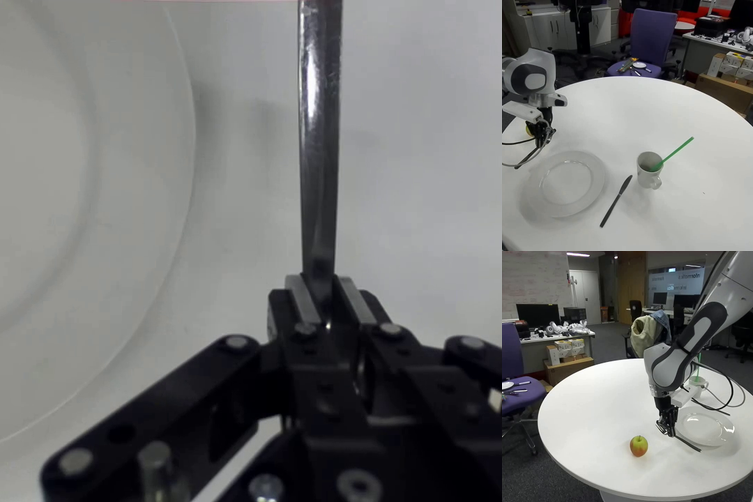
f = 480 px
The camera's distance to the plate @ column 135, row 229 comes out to 0.21 m.
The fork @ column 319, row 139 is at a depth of 0.16 m.
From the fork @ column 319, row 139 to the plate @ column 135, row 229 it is 0.09 m.
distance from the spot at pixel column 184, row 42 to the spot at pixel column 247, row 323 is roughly 0.13 m
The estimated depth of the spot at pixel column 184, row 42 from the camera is 0.21 m.
